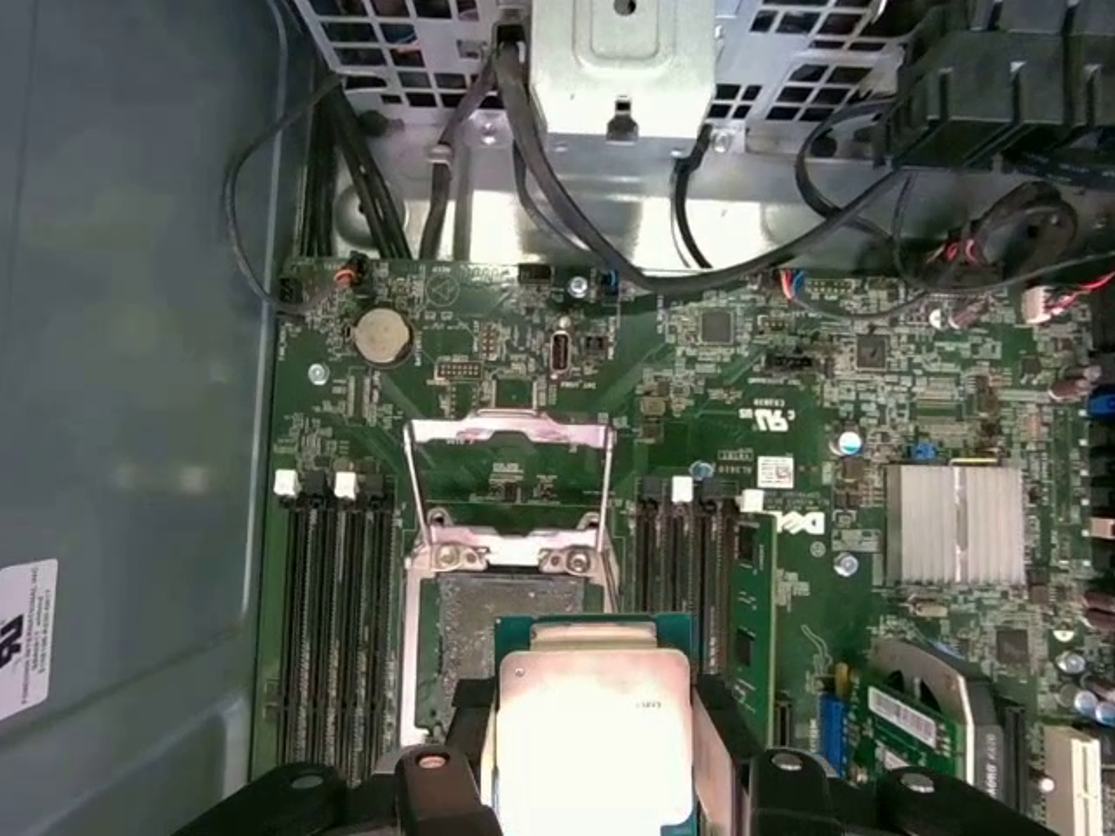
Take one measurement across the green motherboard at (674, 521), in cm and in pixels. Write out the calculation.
Real size: about 29.9 cm
Edges: (267, 521), (1086, 521)
Size in the image = 1086 - 267 = 819 px
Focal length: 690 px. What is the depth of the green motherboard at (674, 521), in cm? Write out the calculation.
Depth = focal length * real size / size in the image = 690 * 29.9 / 819 = 25.2 cm
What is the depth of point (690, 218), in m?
0.273
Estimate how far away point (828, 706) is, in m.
0.239
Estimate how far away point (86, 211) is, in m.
0.151
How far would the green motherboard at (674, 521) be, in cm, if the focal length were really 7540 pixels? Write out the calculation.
Depth = focal length * real size / size in the image = 7540 * 29.9 / 819 = 275.3 cm
